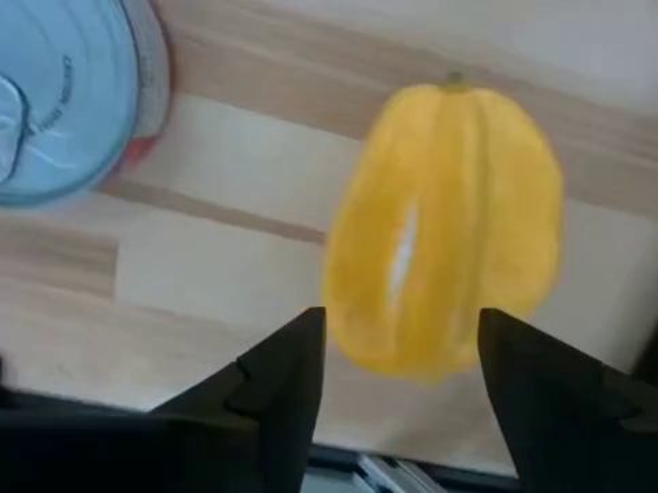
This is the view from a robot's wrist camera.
Q1. What's the range from the camera to pixel (246, 117), in cm?
A1. Approx. 16.4 centimeters

Q2. Need the closer of pixel (566, 389) and pixel (28, 301) to the camera.
A2. Pixel (566, 389)

Q3. Depth reading at pixel (139, 291), in cm?
A3. Approx. 18.8 centimeters

Q4. Taking depth into account, what's the distance between pixel (280, 165) and pixel (621, 315), in cm?
A4. Approx. 16.1 centimeters

